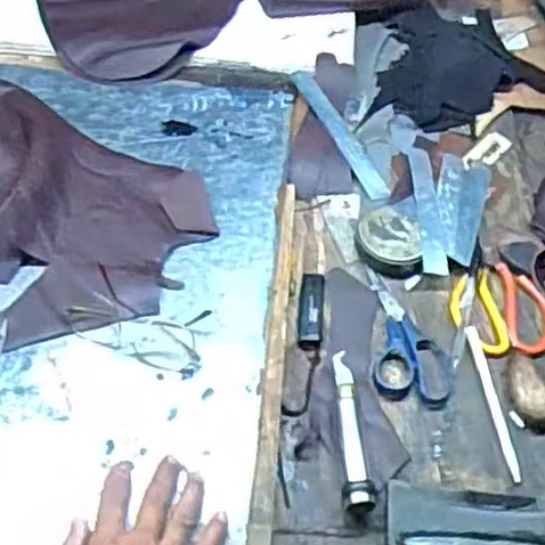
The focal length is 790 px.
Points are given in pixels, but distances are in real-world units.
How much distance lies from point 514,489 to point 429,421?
0.286 feet

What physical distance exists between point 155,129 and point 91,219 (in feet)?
0.50

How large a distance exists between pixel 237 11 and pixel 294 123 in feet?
0.63

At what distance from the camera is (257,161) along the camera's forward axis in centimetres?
87.0

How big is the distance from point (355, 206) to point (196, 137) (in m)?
0.20

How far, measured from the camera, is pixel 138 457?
650mm

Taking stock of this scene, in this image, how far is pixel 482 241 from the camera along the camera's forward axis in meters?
0.83

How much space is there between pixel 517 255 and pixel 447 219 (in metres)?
0.08

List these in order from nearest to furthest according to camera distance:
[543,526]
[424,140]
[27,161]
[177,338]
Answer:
[543,526] → [177,338] → [27,161] → [424,140]

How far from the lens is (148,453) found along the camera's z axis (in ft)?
2.14

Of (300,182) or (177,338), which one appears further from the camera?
(300,182)

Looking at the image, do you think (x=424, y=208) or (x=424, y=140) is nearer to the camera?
(x=424, y=208)

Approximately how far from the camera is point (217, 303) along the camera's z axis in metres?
0.75

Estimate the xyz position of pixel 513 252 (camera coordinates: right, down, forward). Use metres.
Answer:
(0.249, -0.021, 0.817)

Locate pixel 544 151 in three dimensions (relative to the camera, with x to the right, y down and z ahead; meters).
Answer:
(0.330, -0.147, 0.950)

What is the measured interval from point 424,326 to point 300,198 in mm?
204

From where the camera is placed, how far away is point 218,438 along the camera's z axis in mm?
660

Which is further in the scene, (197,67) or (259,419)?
(197,67)

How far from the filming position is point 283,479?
670 millimetres

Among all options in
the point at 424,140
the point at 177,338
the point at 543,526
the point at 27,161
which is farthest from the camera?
the point at 424,140

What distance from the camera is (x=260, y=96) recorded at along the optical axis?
0.93 metres

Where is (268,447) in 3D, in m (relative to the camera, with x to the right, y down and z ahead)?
(-0.003, 0.140, 0.658)

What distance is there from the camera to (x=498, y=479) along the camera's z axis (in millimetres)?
681
